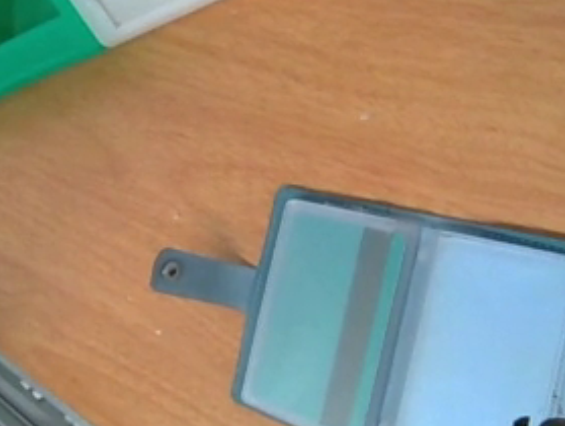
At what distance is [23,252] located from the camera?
1.589ft

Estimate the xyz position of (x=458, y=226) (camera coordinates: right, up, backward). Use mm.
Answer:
(68, -5, -334)

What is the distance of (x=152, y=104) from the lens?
43.9cm

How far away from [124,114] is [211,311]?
130 mm

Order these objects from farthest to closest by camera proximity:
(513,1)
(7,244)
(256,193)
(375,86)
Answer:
(7,244) > (256,193) > (375,86) > (513,1)

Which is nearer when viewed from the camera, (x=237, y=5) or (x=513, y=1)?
(x=513, y=1)

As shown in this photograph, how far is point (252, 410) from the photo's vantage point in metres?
0.379

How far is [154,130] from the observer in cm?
43.5

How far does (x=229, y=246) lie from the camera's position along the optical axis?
0.398 metres

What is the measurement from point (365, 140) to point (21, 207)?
240 mm

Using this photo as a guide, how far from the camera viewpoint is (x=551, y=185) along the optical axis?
0.320 metres

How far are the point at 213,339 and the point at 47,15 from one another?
0.798 feet

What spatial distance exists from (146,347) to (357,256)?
0.444 feet

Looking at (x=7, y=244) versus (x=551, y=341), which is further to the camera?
(x=7, y=244)

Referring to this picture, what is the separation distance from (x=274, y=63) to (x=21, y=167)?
197mm

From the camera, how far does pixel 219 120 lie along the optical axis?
41.2cm

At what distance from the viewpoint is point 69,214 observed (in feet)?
1.525

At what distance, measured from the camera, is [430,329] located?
0.328m

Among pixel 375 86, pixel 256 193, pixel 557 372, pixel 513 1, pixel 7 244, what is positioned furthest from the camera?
pixel 7 244

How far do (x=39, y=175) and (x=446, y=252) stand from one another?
269 mm

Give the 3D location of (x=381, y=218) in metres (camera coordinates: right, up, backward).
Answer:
(0.040, -0.002, -0.345)

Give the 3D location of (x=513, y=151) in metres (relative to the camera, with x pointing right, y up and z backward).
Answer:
(0.088, 0.024, -0.330)
